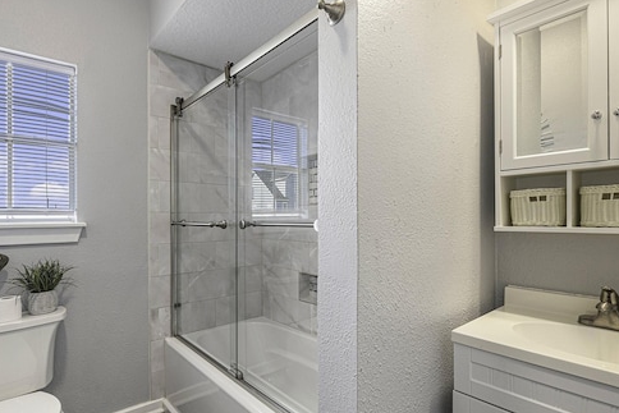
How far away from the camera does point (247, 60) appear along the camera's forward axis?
1.75 m

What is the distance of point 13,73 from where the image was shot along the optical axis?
5.63 ft

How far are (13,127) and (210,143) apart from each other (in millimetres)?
999

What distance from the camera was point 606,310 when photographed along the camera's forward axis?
129cm

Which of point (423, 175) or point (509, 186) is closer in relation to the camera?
point (423, 175)

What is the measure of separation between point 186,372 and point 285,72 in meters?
1.71

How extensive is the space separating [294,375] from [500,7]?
200 cm

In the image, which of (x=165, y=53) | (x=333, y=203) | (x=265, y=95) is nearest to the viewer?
(x=333, y=203)

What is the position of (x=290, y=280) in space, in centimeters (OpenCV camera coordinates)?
(-13, 47, 228)

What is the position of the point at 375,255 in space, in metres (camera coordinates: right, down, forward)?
(0.17, 0.13, 0.99)

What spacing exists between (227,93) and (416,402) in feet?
5.49

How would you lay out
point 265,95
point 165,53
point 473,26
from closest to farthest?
point 473,26, point 265,95, point 165,53

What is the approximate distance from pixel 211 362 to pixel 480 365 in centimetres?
135

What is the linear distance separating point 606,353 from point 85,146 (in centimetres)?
242

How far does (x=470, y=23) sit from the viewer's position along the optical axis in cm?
140

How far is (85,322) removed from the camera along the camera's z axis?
1912 millimetres

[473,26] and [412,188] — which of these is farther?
[473,26]

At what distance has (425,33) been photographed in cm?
118

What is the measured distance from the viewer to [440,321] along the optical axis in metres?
1.26

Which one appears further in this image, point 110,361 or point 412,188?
point 110,361

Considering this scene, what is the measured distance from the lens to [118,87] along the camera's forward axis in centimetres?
204

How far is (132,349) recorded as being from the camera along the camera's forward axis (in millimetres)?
2103

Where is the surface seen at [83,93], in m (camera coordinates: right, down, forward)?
(-1.26, -0.63, 1.90)
